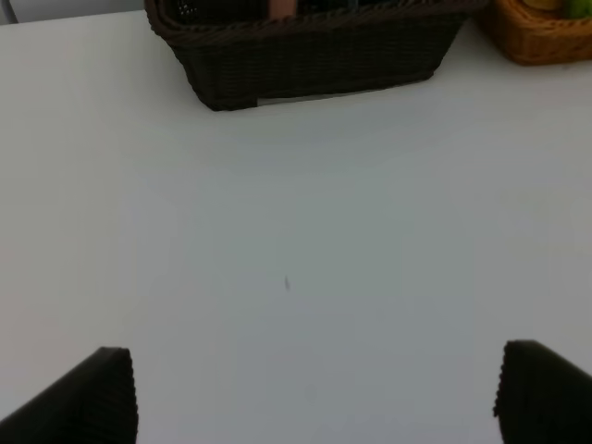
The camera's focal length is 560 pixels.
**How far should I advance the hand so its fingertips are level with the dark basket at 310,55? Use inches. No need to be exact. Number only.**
16

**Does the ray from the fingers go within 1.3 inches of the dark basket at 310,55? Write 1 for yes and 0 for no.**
1

